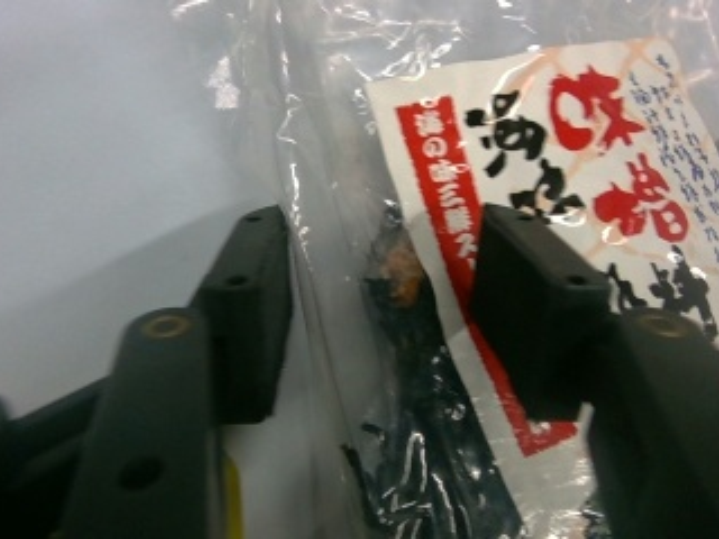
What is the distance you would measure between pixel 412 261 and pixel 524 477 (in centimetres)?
4.5

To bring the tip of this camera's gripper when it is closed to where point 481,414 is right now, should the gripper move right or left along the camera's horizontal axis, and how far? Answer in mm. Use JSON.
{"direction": "right", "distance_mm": 19}

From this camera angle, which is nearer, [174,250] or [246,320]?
[246,320]

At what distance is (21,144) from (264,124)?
0.049 m

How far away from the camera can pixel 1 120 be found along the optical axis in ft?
0.308

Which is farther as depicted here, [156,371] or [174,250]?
[174,250]

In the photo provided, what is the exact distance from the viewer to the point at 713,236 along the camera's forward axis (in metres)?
0.118

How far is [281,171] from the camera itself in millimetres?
107

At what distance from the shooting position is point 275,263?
0.085 meters

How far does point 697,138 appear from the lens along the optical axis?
13.0cm

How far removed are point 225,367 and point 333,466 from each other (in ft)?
0.148

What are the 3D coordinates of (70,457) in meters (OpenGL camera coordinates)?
(-0.036, -0.024, -0.061)

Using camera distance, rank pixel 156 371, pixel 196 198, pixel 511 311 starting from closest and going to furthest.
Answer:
pixel 156 371
pixel 511 311
pixel 196 198

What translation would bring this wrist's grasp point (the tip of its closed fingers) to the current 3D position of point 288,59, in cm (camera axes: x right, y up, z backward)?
(-1.9, 4.4, -0.3)

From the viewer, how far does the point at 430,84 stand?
101mm

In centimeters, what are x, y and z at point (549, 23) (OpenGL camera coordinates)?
(5.6, 7.3, -14.4)

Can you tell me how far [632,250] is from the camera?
107mm

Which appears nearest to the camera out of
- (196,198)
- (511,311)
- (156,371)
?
(156,371)

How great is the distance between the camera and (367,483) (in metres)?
0.088

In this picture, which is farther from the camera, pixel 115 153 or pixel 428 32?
pixel 428 32

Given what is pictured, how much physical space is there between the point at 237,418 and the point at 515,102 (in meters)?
0.085

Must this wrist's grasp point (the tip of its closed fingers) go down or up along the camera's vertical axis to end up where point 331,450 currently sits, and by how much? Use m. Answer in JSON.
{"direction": "down", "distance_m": 0.045}

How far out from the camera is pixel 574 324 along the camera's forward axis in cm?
7.5

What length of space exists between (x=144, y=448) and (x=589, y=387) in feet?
0.210

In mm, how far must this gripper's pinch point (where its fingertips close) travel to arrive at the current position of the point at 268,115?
40

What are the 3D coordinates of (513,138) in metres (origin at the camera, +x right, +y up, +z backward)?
(0.032, 0.028, -0.103)

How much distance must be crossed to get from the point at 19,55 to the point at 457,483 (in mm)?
119
